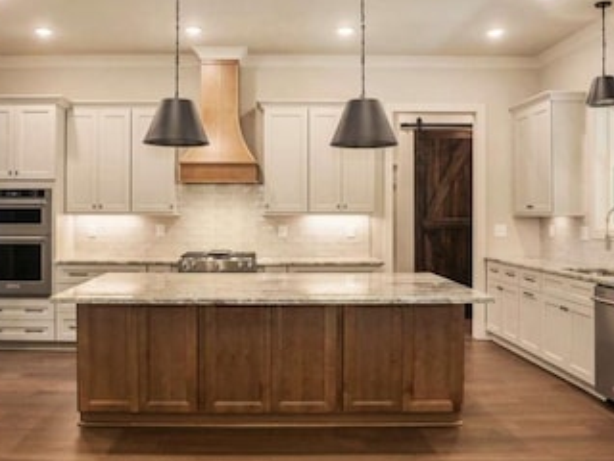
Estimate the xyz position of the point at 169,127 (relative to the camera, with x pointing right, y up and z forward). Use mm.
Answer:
(-873, 652, 3794)

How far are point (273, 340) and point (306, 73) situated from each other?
354 cm

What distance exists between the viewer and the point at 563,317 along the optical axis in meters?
5.00

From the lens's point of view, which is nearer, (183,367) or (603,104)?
(183,367)

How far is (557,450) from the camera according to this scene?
3624 millimetres

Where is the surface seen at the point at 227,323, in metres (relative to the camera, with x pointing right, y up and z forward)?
(-0.50, -0.57, 3.75)

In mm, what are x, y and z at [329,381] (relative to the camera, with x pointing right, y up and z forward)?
(129, -921, 3797)

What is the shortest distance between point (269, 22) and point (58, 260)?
10.1 feet

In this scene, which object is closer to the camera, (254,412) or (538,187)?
(254,412)

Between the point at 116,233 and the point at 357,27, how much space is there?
324cm

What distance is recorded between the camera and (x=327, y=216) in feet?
21.1

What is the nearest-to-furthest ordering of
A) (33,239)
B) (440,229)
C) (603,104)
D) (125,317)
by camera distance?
(125,317), (603,104), (33,239), (440,229)

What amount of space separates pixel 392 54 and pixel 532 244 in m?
2.50

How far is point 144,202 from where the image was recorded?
607 cm

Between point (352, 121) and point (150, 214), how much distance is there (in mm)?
3017

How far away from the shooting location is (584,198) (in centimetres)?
568

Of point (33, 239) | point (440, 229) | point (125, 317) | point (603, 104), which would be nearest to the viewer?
point (125, 317)

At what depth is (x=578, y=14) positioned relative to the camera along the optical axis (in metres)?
5.20

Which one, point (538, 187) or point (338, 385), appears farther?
point (538, 187)

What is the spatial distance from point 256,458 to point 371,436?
75cm

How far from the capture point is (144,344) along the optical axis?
3.73 meters

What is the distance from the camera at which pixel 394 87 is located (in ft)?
21.4

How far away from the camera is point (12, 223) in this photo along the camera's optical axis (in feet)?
19.2
